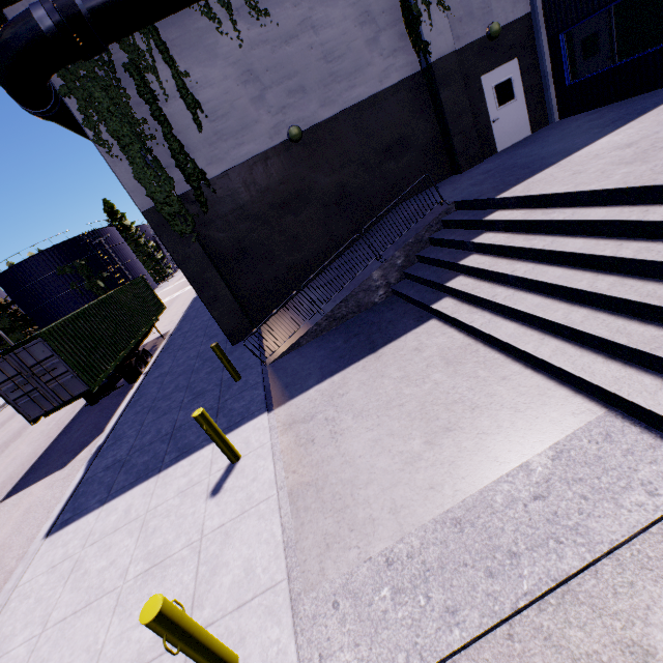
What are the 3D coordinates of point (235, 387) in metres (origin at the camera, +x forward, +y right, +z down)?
(8.63, -2.50, 1.47)

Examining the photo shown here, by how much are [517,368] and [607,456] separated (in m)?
1.69

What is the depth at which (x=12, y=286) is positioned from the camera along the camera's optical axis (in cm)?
4847

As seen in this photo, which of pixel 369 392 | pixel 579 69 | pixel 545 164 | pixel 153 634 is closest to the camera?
pixel 153 634

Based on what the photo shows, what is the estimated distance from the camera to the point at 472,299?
21.1ft

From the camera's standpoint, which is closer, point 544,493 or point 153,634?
point 544,493

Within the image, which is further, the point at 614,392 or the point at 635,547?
the point at 614,392

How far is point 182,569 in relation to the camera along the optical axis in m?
4.48

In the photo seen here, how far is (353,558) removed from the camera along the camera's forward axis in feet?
11.9

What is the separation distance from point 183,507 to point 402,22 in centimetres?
1420

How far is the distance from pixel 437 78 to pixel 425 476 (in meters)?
12.0

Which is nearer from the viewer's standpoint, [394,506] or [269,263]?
[394,506]

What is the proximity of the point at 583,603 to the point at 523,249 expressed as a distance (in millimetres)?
5127

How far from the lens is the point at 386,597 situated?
10.5 feet

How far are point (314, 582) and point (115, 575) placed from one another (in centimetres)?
344

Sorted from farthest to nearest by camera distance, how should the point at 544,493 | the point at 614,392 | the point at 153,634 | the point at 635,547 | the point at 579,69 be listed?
the point at 579,69 → the point at 153,634 → the point at 614,392 → the point at 544,493 → the point at 635,547

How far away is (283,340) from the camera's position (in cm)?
912

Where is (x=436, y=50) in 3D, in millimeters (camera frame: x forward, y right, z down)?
(10312, 3271, -8750)

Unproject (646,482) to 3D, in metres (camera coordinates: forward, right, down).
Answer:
(3.04, 2.90, 1.38)

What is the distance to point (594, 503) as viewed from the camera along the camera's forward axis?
3080 mm

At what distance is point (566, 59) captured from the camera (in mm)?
10859

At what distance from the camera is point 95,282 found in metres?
50.9

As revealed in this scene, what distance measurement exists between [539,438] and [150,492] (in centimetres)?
664
